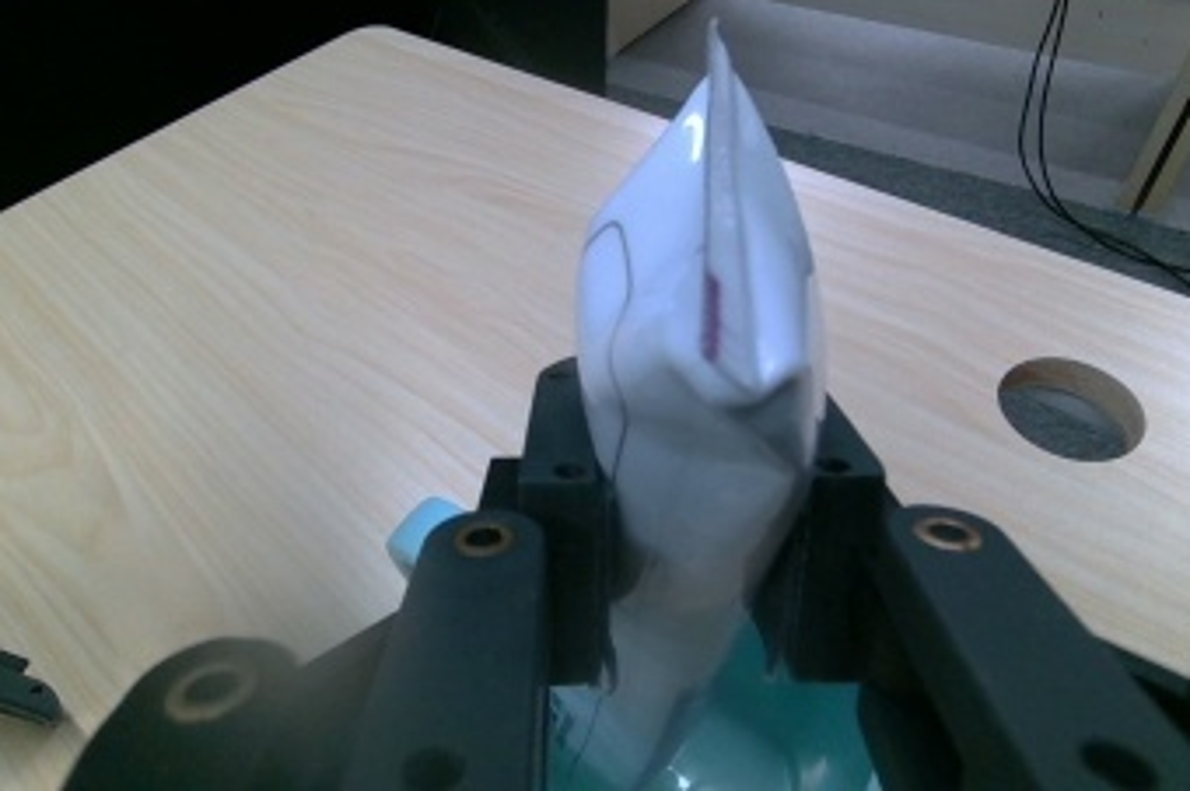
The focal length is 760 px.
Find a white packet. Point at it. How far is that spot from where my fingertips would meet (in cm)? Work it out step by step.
Where the fingertips would meet: at (660, 414), depth: about 11.2 cm
White packet: at (698, 292), depth: about 7.0 cm
Ahead = object depth - fingertip depth = 7.0 - 11.2 = -4.2 cm
Right of the fingertips: about 0.0 cm
Down from the fingertips: about -1.4 cm
Total distance = sqrt(ahead^2 + right^2 + down^2) = sqrt((-4.2)^2 + 0.0^2 + (-1.4)^2) = 4.4 cm
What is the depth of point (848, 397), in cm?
30.2
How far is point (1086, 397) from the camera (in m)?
0.30
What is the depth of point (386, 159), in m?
0.46
